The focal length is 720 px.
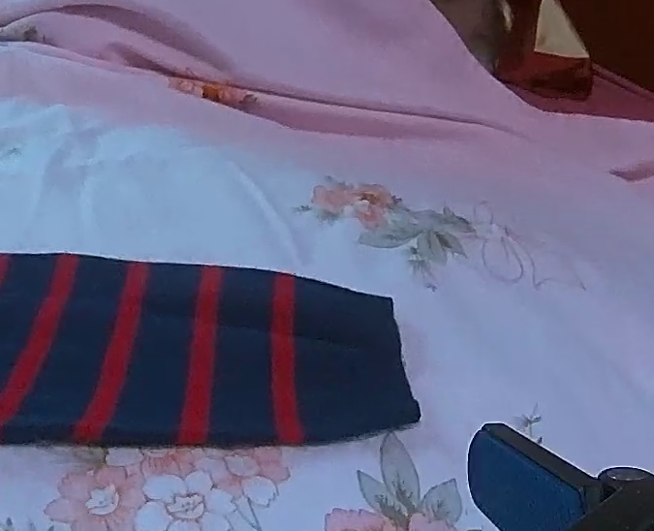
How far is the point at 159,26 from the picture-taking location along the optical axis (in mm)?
561

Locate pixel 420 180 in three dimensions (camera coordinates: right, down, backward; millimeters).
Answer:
(66, -59, -507)

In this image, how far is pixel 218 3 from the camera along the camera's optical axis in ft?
1.87

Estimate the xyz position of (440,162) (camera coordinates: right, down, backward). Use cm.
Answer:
(8.6, -7.7, -53.7)

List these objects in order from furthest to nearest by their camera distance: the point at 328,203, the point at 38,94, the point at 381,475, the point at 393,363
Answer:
the point at 38,94
the point at 328,203
the point at 393,363
the point at 381,475

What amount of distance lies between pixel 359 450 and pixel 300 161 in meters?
0.28

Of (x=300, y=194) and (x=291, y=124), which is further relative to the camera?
(x=291, y=124)

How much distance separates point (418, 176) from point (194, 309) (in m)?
0.25

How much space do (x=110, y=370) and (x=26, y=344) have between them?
3.9 centimetres

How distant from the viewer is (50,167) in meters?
0.43

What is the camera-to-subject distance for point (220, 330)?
12.05 inches

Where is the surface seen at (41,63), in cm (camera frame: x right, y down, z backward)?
(-23.6, -17.0, -55.4)

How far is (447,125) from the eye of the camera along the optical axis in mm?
570

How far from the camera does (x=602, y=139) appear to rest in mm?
574

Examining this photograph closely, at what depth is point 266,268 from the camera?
0.37m

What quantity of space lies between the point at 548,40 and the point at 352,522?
0.73 meters

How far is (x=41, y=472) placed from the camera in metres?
0.22

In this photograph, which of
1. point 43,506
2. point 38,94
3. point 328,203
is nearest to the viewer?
point 43,506

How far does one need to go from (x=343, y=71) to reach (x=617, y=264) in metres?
0.28

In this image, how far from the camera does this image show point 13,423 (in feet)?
0.76

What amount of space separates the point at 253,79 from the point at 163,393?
0.35 metres

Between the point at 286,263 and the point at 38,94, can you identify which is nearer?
the point at 286,263

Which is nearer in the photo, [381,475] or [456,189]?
[381,475]
